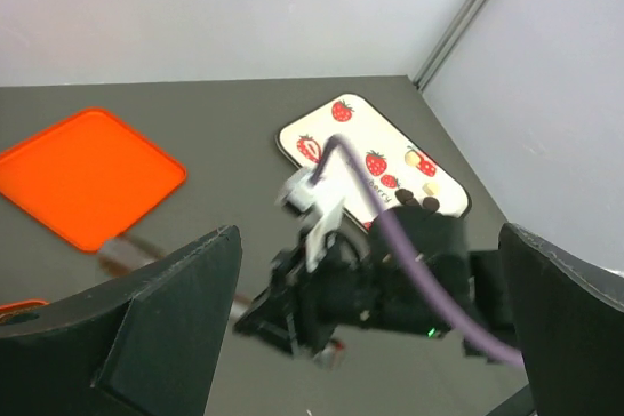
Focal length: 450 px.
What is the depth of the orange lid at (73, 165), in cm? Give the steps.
True span ≈ 18.8 cm
Edge pixels: (33, 136), (142, 216)
Span in the image = √((142 - 33)² + (216 - 136)²) = 135 px
Distance from the camera = focal length × true span / span in the image = 450 × 18.8 / 135 = 62.7 cm
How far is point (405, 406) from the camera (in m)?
0.611
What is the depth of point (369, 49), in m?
0.967
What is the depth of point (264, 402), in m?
0.539
